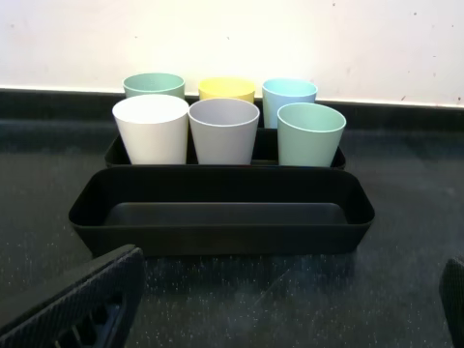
(1) Give the true size of the black tray near <183, 209> along its longest axis. (in centimeters)
Solution: 26.1
(2) How much distance separates the camera from the black tray near <183, 209>? (in centimeters)
Solution: 32.6
(3) Estimate depth: the white cup near <149, 114>. (in centimeters)
Solution: 35.1
